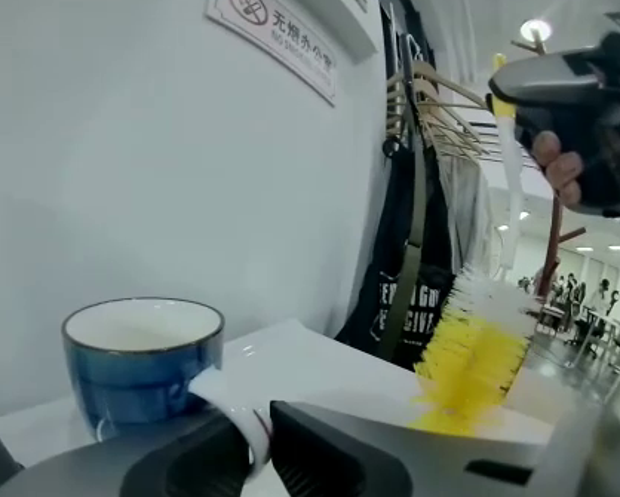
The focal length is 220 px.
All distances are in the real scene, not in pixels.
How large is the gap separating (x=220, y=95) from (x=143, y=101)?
83 millimetres

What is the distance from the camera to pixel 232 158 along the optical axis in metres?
0.228

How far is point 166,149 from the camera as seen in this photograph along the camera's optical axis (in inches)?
6.60

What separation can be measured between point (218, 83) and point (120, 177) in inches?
5.63

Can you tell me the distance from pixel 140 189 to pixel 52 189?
0.069 metres

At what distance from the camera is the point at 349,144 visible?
0.436m

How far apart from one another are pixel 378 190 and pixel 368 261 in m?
0.151

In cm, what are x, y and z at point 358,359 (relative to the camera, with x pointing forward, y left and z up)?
(26.6, -6.6, -13.7)

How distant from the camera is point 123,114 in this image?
5.19 inches

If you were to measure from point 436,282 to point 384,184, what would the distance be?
0.225 m

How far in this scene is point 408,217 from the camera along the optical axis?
0.432m

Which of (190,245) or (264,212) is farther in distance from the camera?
(264,212)

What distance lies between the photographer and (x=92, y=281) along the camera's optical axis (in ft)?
0.400

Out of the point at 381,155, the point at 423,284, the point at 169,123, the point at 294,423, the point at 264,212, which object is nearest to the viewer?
the point at 294,423

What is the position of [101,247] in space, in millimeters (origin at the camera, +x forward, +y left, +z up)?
(128, 159, 8)

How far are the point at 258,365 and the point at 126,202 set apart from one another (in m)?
0.207

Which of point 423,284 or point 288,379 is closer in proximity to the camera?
point 288,379

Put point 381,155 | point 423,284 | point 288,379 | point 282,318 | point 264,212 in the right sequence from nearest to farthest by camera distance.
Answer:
point 288,379
point 264,212
point 282,318
point 423,284
point 381,155

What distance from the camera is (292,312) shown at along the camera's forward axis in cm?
35.6

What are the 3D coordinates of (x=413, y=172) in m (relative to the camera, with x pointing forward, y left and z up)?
(0.444, -0.205, 0.151)

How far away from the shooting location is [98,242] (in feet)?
0.413

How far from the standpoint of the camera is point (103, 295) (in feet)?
0.423

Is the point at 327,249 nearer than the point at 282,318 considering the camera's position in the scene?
No
